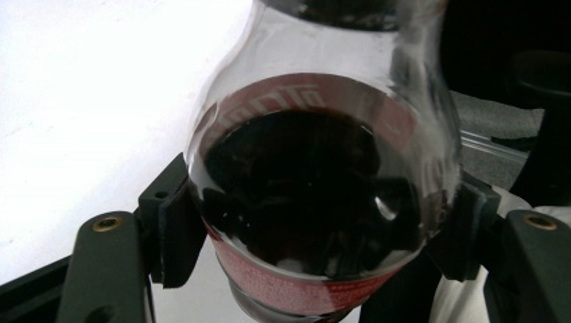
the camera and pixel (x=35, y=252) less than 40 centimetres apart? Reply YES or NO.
YES.
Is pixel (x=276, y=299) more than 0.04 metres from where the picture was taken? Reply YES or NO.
YES.
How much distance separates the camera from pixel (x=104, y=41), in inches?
Approximately 12.5 inches.
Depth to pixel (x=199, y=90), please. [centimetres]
Approximately 28.1 centimetres.
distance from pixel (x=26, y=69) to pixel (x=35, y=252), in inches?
Approximately 8.0 inches.
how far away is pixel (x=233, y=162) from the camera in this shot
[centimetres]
Approximately 6.9 centimetres.
